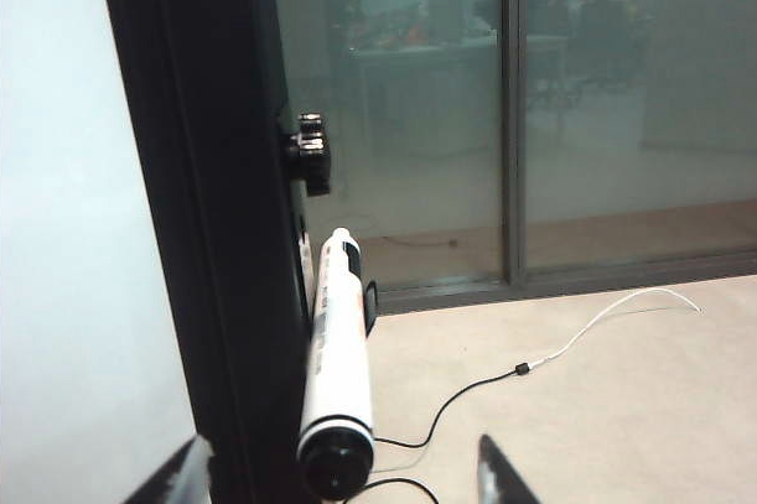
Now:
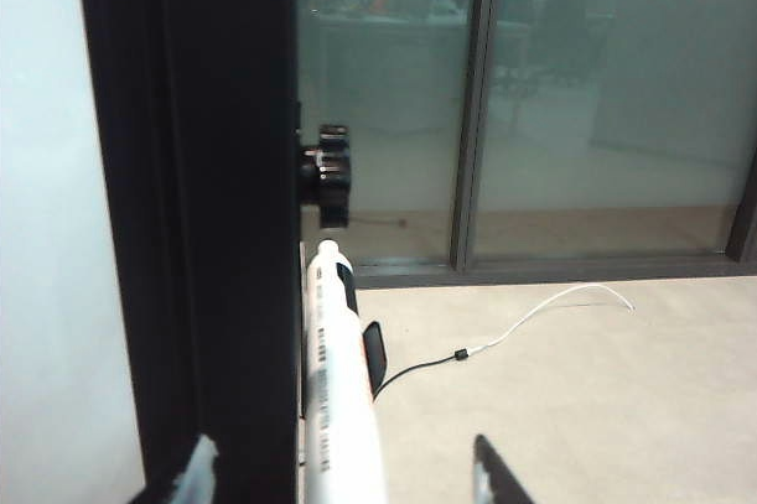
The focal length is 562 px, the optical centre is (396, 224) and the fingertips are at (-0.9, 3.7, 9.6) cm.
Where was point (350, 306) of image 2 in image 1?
[351, 271]
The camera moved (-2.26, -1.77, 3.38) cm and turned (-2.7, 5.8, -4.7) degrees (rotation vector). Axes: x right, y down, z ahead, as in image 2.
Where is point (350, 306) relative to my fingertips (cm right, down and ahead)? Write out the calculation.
Same point in image 1: (351, 271)
Lens distortion: small
With the camera's turn undone = (351, 271) rotated by (2.7, -5.8, 4.7) degrees = (291, 239)
Disparity in y = 239 - 306 = -67 px
Pixels from centre = 239 - 224 = 15 px
Depth = (focal length × move down - pixels from centre × move ahead) / disparity = (562 × (-1.77) - 15 × 3.38) / (-67) = (-994.74 - 50.7) / (-67) = -1045.44 / (-67) = 15.6 cm
Right of the camera = (x - centre x) × depth / focal length = (350 - 396) × 15.6 / 562 = -1.3 cm
Down from the camera = (y - centre y) × depth / focal length = (306 - 224) × 15.6 / 562 = 2.3 cm
From the fingertips = (right, down, depth) - fingertips = (-1.3, 2.3, 15.6) - (-0.9, 3.7, 9.6) = (-0.4, -1.4, 6.0) cm
Would closing now pinch that exact spot? no
